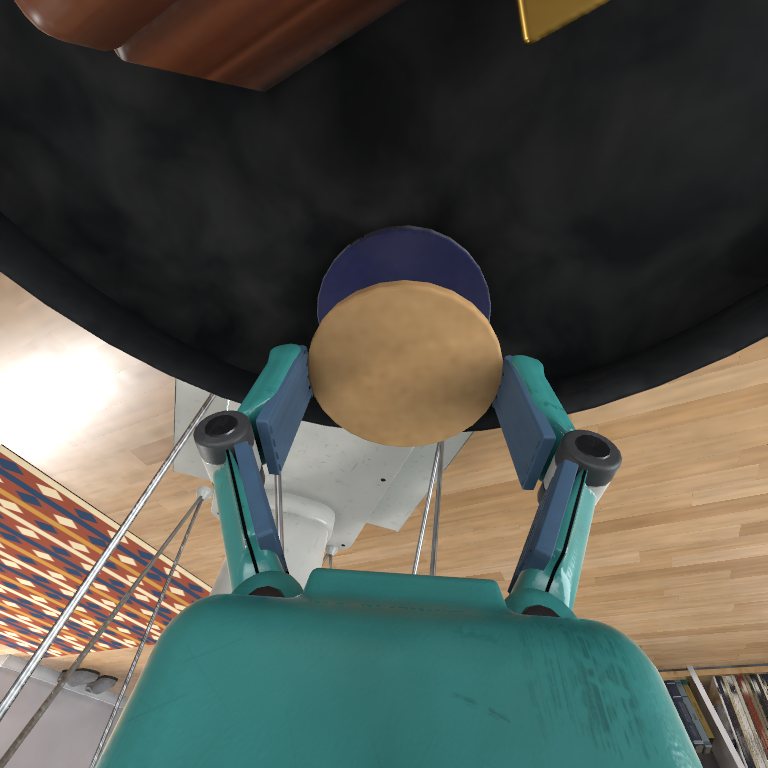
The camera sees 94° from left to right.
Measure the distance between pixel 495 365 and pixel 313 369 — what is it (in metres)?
0.069

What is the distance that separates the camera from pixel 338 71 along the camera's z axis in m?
0.132

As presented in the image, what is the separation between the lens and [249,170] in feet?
0.501

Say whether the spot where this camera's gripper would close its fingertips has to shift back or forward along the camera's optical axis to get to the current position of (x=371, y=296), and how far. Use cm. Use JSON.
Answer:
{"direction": "back", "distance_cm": 1.8}

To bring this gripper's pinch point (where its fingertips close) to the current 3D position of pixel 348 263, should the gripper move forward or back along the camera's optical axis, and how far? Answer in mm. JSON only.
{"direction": "forward", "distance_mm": 32}

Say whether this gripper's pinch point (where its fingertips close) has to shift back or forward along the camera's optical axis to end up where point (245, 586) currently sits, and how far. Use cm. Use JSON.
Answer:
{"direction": "back", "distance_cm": 7.2}

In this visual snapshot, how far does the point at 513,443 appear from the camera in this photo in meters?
0.122

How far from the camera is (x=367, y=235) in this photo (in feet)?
0.529

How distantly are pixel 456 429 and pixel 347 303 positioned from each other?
0.071 m

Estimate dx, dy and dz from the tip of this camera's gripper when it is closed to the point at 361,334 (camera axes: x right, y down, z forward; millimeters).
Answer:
(-15, -19, -9)

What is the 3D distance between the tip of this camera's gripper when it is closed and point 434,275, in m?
0.064

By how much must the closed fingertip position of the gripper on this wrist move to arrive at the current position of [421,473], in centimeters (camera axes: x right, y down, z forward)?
(6.6, 17.3, 55.3)

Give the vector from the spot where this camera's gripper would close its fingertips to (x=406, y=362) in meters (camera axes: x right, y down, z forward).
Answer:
(0.001, -0.009, -0.003)

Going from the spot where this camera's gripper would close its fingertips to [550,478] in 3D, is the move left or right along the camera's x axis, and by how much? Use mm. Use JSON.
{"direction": "right", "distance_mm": 41}

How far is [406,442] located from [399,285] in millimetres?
72

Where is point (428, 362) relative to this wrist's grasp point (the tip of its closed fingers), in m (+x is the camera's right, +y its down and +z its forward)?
(0.009, -0.009, -0.004)

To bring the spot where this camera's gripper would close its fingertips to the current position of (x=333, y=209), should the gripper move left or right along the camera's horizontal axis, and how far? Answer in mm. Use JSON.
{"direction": "left", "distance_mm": 30}

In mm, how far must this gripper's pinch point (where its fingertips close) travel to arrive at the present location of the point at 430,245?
70

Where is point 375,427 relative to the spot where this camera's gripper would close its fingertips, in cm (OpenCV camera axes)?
(-1.1, 1.8, 1.7)

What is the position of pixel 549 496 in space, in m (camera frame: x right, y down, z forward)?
(0.040, 0.027, 0.085)
